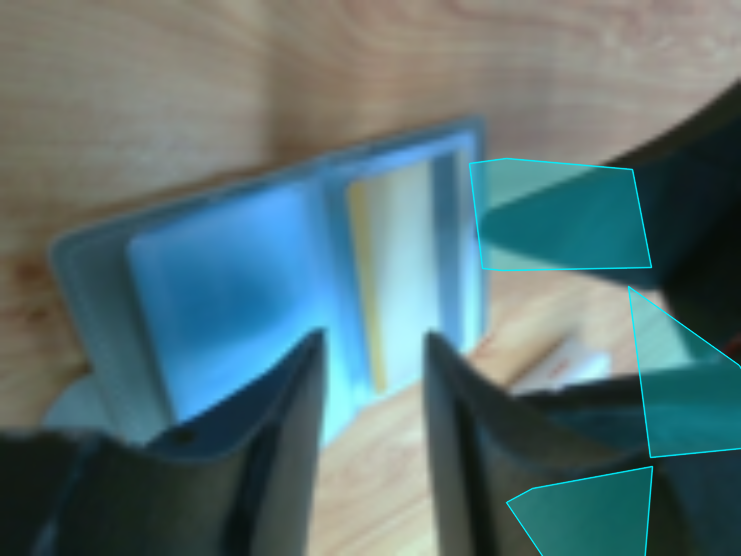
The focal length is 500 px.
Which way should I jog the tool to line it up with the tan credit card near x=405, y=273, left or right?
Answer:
Looks like right.
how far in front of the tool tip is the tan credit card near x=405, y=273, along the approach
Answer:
3.9 centimetres more.
